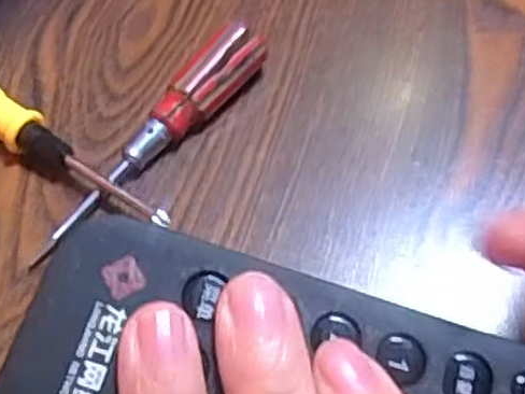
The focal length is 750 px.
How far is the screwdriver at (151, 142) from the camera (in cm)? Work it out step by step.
Edges: (30, 268), (261, 38)
Actual size parallel to the image plane ≈ 14.5 cm
Apparent size = √((261 - 30)² + (268 - 38)²) = 326 px
Depth = focal length · actual size / apparent size = 750 · 14.5 / 326 = 33.4 cm
